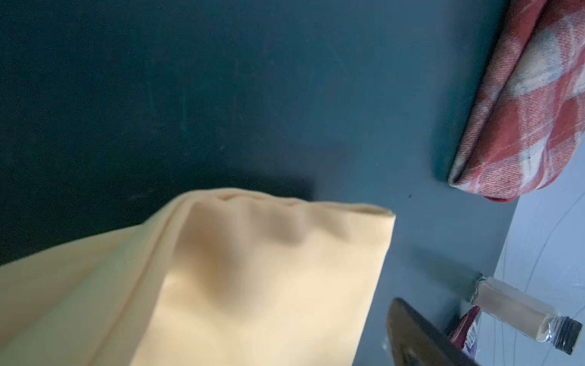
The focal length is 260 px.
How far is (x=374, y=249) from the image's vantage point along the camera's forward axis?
0.145 meters

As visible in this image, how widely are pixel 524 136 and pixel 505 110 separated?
1.19 inches

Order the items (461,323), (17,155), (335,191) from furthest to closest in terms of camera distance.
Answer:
(461,323), (335,191), (17,155)

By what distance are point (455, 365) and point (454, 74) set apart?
0.700 ft

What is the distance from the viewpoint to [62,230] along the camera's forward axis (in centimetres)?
7.5

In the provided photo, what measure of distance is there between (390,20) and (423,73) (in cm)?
5.3

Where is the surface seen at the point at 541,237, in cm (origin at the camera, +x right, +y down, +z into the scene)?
(42.9, 8.6, 50.9)

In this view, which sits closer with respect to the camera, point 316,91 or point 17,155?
point 17,155

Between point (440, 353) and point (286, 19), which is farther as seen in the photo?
point (286, 19)

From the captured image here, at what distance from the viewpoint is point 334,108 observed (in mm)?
142

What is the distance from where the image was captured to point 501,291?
0.437m

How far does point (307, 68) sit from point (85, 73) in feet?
0.297

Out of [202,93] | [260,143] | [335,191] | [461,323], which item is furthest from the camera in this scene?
[461,323]

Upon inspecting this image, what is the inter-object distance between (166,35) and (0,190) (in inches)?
2.59

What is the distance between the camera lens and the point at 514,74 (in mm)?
242

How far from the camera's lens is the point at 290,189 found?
5.35 inches

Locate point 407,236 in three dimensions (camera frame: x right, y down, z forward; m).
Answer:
(0.098, 0.043, 0.240)

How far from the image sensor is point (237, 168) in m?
0.112

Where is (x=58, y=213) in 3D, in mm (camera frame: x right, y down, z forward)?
(-75, 9, 73)

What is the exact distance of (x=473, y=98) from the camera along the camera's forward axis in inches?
10.10

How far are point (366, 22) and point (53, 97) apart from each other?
14.5 centimetres

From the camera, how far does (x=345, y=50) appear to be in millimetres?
137

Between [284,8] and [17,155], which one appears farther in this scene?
[284,8]
